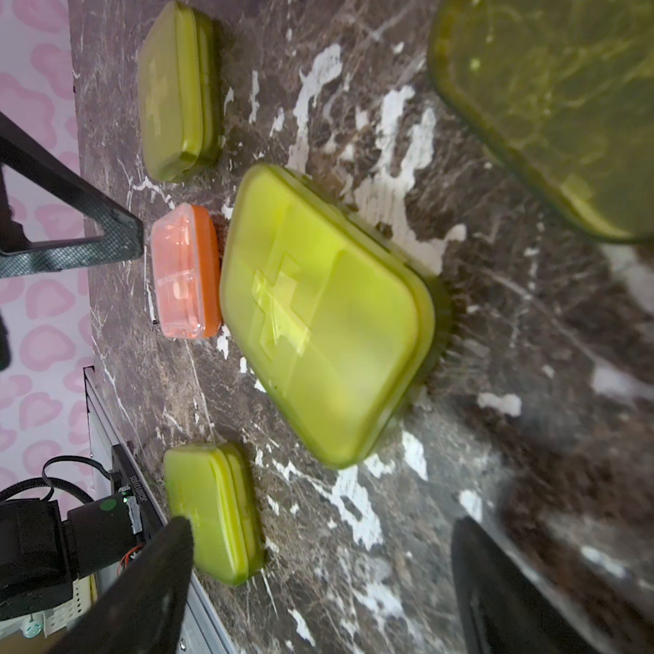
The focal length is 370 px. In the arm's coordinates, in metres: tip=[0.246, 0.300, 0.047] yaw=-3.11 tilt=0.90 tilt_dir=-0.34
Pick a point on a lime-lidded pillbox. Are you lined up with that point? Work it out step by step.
Lime-lidded pillbox: pixel (330, 312)
Spot straight below the gripper: (413, 478)
Error right in the picture ≈ -0.018 m
Error up in the picture ≈ 0.051 m
Picture right, in the arm's axes = (cos(yaw), sin(yaw)) = (cos(-3.11), sin(-3.11)) = (-1.000, -0.032)
Picture up, in the arm's axes = (-sin(yaw), cos(yaw)) = (0.032, -1.000)
Move = error right * picture right + error up * picture up = -0.018 * (-1.000, -0.032) + 0.051 * (0.032, -1.000) = (0.020, -0.050) m
New position = tip + move = (0.246, 0.300) + (0.020, -0.050) = (0.266, 0.250) m
Length of the move = sqrt(0.020^2 + (-0.050)^2) = 0.054 m
Lined up (within 0.02 m)? 0.054 >= 0.02, so no
